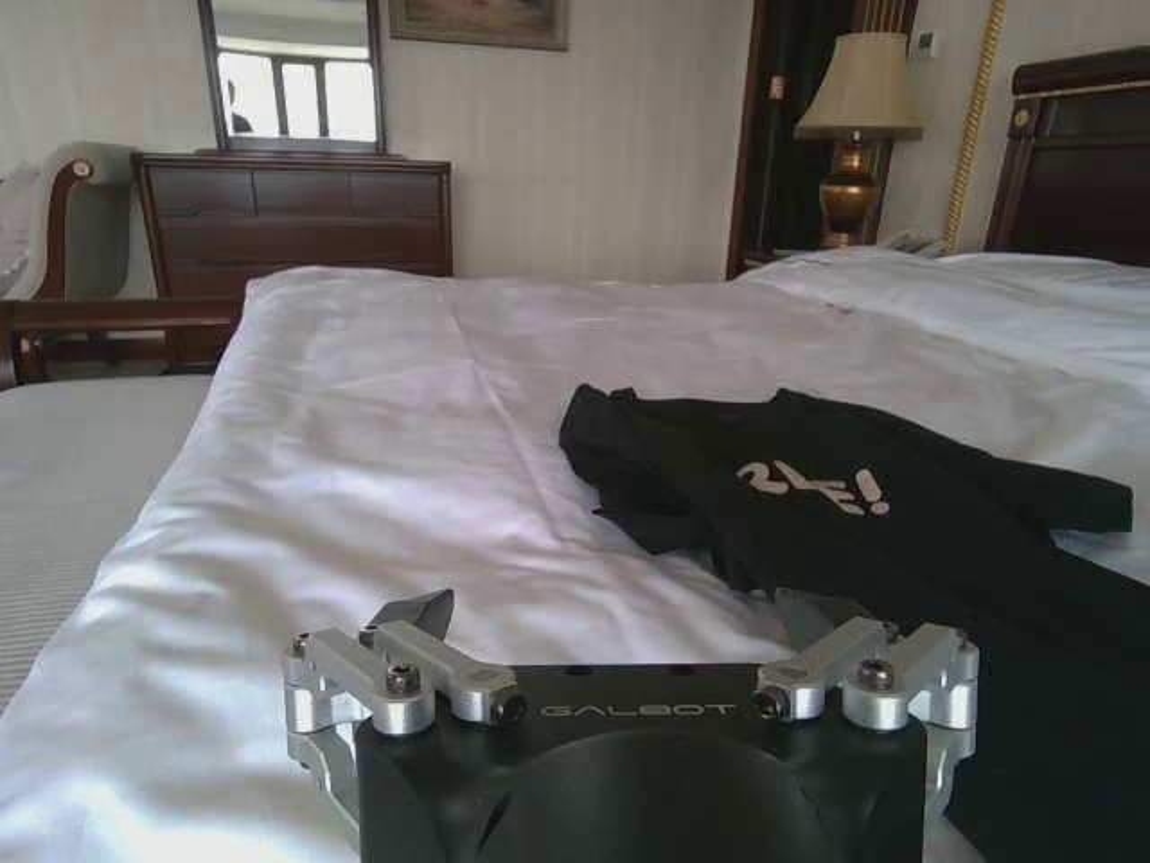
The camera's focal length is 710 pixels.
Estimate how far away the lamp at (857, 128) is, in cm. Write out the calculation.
Real span ≈ 58.9 cm
Edges: (841, 37), (872, 210)
Span in pixels = √((872 - 841)² + (210 - 37)²) = 176 px
Distance = focal length × real span / span in pixels = 710 × 58.9 / 176 = 237.6 cm
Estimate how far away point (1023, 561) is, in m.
0.458
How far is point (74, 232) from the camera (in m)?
2.424
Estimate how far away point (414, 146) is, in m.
3.279
